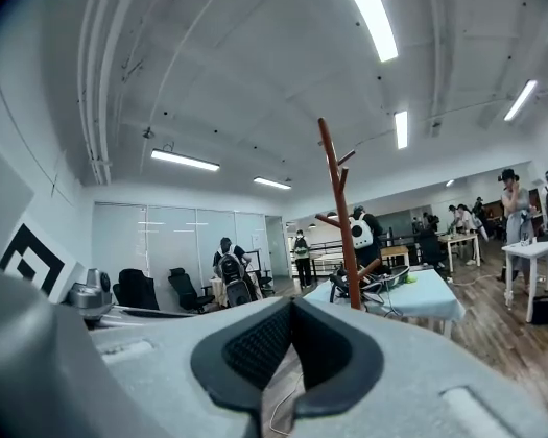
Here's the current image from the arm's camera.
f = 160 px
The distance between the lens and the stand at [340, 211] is 0.45 metres.
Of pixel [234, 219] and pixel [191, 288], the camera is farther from pixel [234, 219].
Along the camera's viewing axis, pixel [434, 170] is 2.61 metres out.
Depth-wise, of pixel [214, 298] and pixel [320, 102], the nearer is pixel [320, 102].
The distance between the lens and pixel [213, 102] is 2.25 metres.
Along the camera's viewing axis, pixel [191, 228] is 3.40 metres out.
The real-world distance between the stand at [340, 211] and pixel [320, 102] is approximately 2.91 metres.
